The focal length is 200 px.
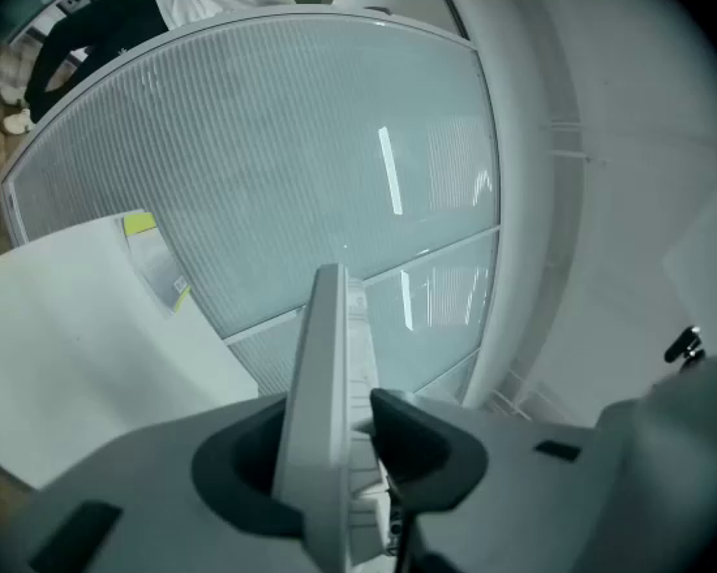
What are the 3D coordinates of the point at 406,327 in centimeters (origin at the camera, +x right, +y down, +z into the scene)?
(16.1, 13.7, 64.7)

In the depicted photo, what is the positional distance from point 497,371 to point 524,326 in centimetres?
38.7

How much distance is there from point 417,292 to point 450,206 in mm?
299

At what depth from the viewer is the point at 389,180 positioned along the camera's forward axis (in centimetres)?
47.7

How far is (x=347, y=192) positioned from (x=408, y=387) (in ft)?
2.504

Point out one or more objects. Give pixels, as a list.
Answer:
- keyboard (327,353)
- desk (69,340)

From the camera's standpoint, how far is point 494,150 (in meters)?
0.620

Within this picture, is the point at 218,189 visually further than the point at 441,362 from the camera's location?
No

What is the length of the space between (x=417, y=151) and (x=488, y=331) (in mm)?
899

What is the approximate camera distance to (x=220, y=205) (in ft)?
1.076

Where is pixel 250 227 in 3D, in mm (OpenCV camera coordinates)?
(-222, -126, 367)

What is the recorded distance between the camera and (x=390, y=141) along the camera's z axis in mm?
446

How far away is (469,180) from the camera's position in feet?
1.961

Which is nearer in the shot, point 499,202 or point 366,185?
point 366,185

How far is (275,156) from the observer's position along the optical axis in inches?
13.75

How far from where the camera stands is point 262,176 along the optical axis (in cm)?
34.9

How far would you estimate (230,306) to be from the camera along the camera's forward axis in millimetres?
390
